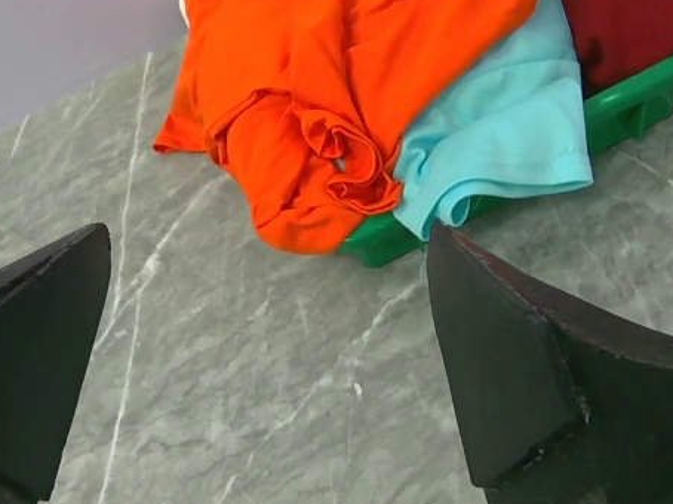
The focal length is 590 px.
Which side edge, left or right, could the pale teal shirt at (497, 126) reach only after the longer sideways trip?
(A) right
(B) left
(B) left
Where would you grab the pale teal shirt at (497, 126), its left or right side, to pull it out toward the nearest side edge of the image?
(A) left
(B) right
(B) right
